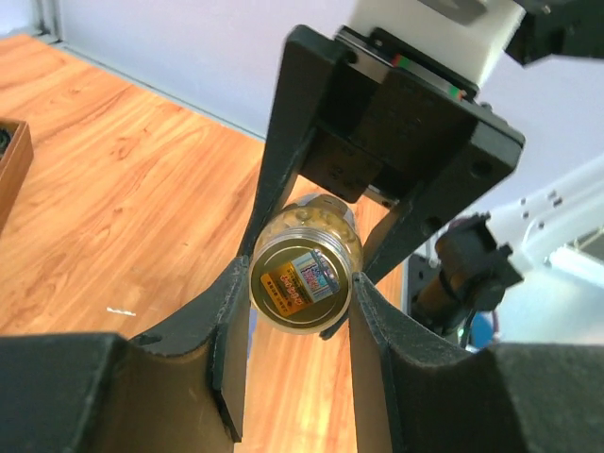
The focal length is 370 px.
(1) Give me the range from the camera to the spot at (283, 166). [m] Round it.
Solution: The camera is 0.17m from the spot at (283, 166).
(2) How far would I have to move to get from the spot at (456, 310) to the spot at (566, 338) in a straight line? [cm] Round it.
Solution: I get 27cm.
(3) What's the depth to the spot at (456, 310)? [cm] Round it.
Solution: 44cm or so.
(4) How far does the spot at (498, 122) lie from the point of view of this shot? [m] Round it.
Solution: Estimated at 0.14m.
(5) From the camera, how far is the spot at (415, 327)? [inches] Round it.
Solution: I'd say 3in.
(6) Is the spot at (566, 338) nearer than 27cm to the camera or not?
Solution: no
